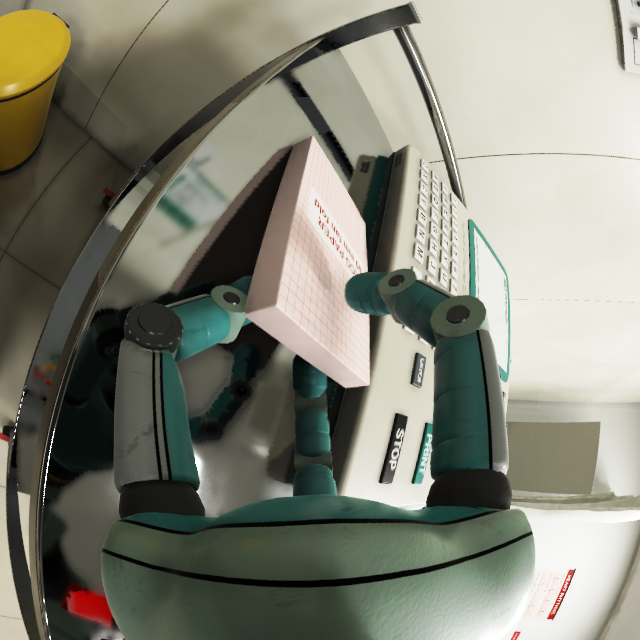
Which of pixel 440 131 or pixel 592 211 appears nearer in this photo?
pixel 440 131

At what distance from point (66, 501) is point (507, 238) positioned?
80.8 cm

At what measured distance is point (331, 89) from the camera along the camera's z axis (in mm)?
212

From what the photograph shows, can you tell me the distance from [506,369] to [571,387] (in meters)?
1.727

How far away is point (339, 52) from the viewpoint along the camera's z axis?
0.741 feet

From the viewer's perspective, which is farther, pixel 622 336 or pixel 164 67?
pixel 622 336

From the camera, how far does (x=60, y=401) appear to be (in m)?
0.068

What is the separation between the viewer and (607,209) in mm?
356

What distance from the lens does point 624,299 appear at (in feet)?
1.758

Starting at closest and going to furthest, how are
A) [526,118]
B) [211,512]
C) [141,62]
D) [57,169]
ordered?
[211,512] < [526,118] < [141,62] < [57,169]

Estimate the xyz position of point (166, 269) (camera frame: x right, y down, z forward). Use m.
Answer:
(-0.065, -0.021, 0.106)

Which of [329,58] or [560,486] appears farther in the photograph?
[560,486]

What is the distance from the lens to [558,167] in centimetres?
35.2

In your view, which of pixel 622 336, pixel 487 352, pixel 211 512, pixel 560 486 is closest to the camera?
pixel 487 352

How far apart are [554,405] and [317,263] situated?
8.449 feet

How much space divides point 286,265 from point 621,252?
86.2cm

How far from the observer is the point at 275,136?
156mm

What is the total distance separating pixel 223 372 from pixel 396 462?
148 millimetres

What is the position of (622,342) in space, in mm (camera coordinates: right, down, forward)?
(1298, 97, 718)

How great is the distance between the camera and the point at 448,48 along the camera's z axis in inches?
10.02

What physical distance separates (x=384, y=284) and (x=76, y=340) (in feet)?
0.392

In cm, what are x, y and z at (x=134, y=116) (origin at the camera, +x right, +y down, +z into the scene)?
(-46.6, -51.1, 47.5)

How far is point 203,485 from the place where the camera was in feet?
0.390
